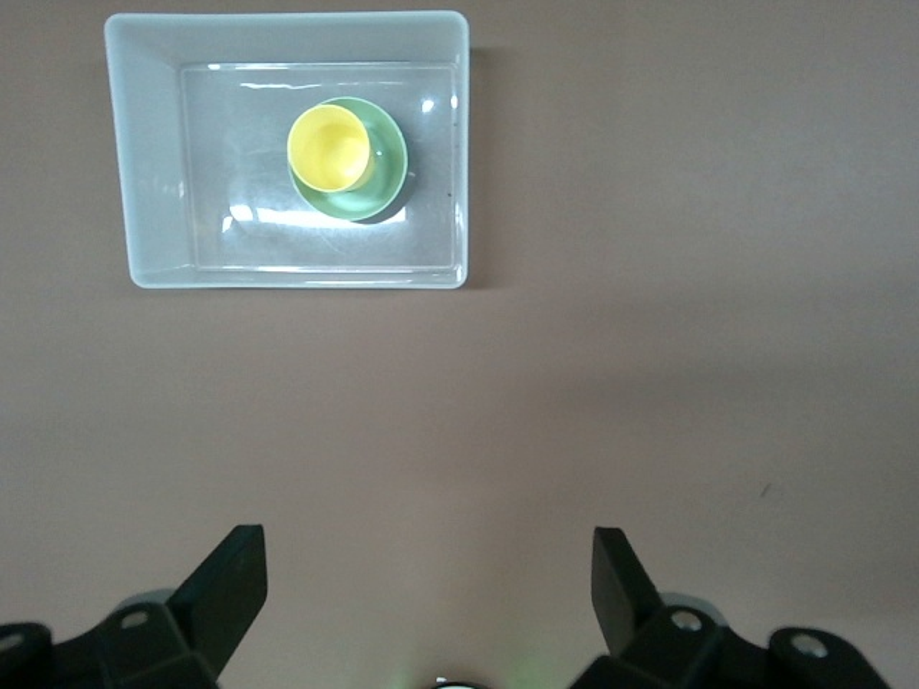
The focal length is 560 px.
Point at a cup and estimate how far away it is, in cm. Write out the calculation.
Location: (330, 154)
Endpoints: (330, 104), (330, 193)
Size in the image = 193 - 104 = 89 px
Actual size: about 8.0 cm
Depth = focal length * actual size / size in the image = 560 * 8.0 / 89 = 50.3 cm
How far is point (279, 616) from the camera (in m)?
0.70
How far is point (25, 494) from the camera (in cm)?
67.3
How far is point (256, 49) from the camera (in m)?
0.54
